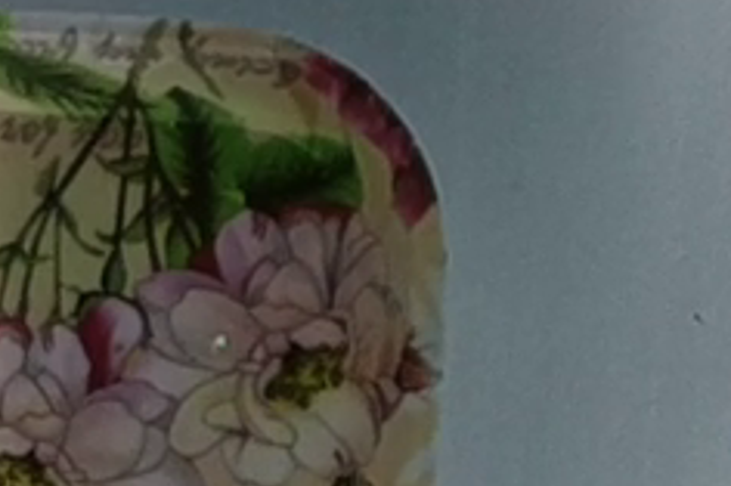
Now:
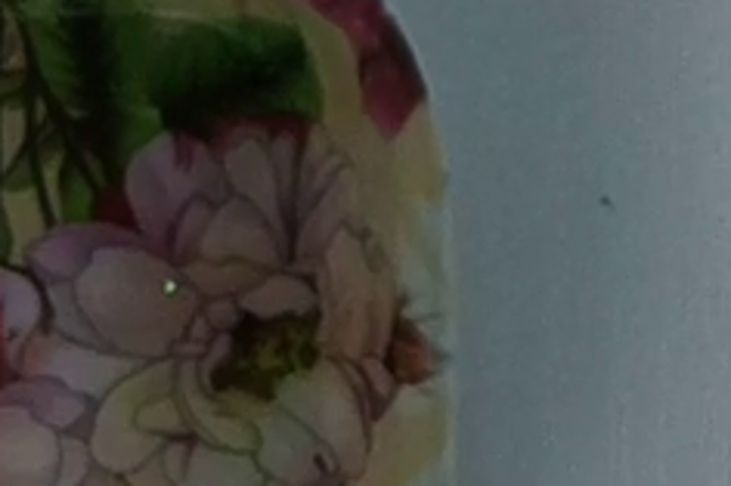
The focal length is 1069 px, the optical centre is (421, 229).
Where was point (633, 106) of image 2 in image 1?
[699, 244]
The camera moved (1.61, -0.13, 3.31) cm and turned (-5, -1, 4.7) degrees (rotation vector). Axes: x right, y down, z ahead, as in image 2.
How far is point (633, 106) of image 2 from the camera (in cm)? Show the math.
In image 1: (699, 244)
Lens distortion: small
With the camera's turn undone = (699, 244) rotated by (5, 1, -4.7) degrees = (716, 127)
Shift in x = 716 - 633 = 83 px
Pixels from centre = 716 - 421 = 295 px
Depth = (focal length × move right - pixels from centre × move ahead) / shift = (1069 × 1.61 - 295 × 3.31) / 83 = (1721.09 - 976.45) / 83 = 744.64 / 83 = 9.0 cm
